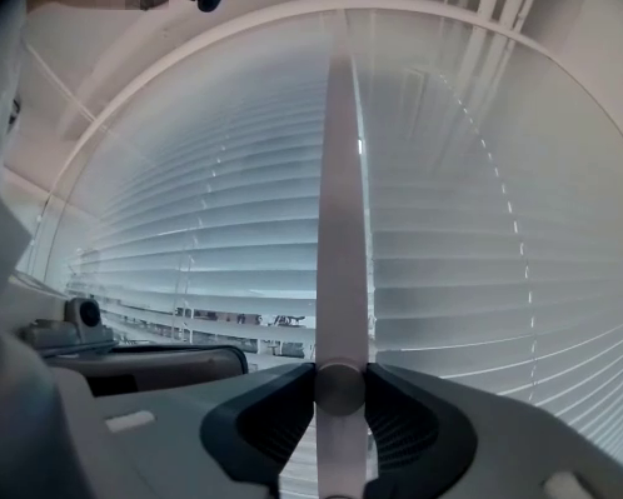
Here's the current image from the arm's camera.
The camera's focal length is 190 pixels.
In camera coordinates, pixel [402, 295] has a depth of 13.2 cm.
In camera coordinates, pixel [468, 279] has a depth of 12.3 cm.
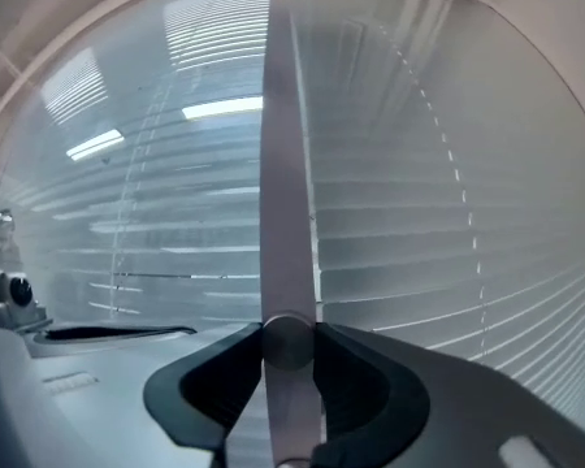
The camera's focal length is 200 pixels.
In camera coordinates, pixel [365, 130] has a depth of 17.0 cm.
In camera coordinates, pixel [382, 94] has a depth of 18.3 cm.
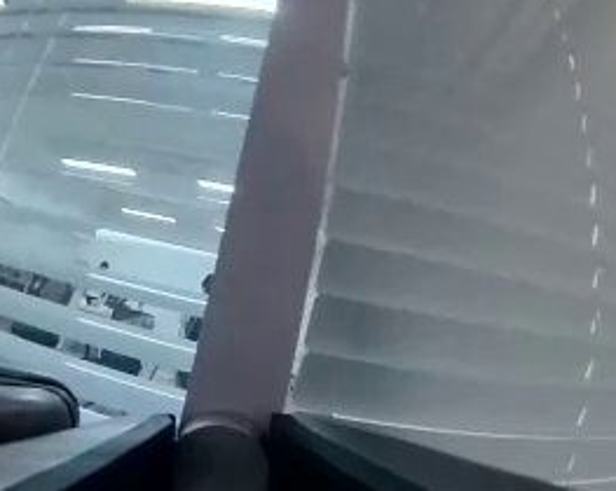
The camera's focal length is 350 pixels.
In camera coordinates, pixel [265, 209] has a depth of 11.3 cm.
In camera coordinates, the pale tilt wand at [221, 468] has a depth of 9.1 cm.
